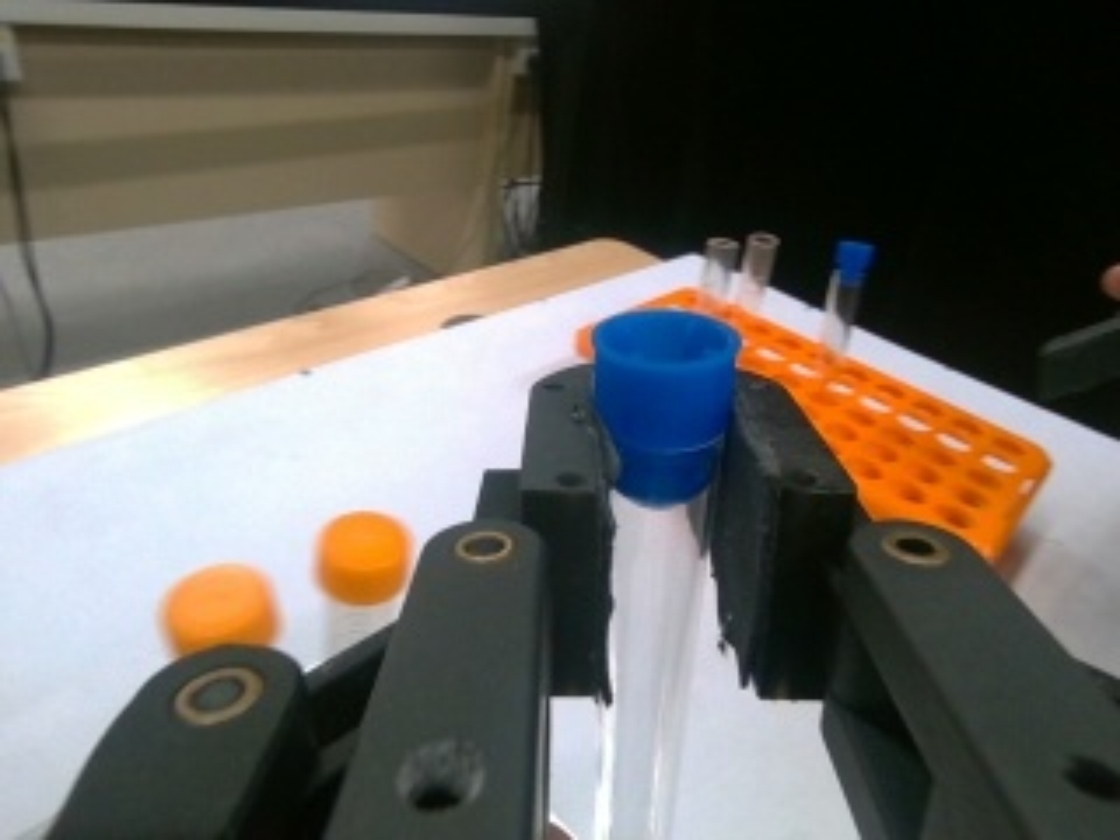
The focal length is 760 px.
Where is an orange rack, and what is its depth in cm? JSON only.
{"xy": [953, 474], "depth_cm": 37.1}
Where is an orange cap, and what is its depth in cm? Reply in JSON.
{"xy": [365, 540], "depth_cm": 17.0}
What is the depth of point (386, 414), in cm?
43.4
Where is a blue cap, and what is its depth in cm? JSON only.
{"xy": [670, 414], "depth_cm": 9.4}
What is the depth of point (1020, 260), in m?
1.05
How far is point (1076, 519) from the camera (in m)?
0.43
